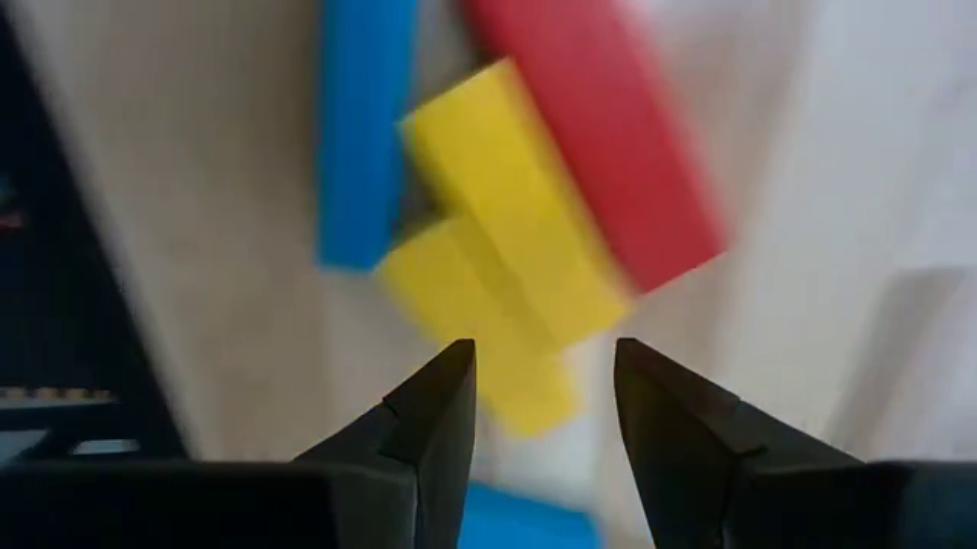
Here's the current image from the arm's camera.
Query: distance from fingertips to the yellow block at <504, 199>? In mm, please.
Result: I'd put it at 38 mm.
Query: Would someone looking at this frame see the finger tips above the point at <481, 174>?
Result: No.
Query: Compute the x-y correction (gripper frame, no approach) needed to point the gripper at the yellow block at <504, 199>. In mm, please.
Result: It's 8 mm to the left and 33 mm up in the gripper's frame.
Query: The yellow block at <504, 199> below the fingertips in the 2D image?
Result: No.
